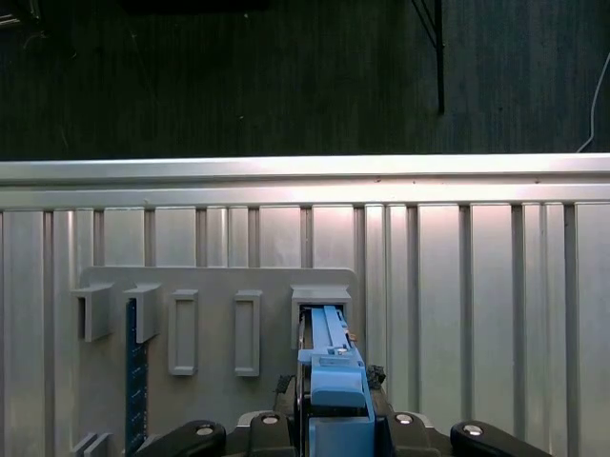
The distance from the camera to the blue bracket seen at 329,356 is 5.5 in.
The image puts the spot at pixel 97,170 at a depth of 11.2 in.
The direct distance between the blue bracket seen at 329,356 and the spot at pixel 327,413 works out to 1.0 in.
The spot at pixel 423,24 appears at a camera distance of 41.7 in.
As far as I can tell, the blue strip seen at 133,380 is 10.2 in from the camera.
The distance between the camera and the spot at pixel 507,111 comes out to 43.8 in.
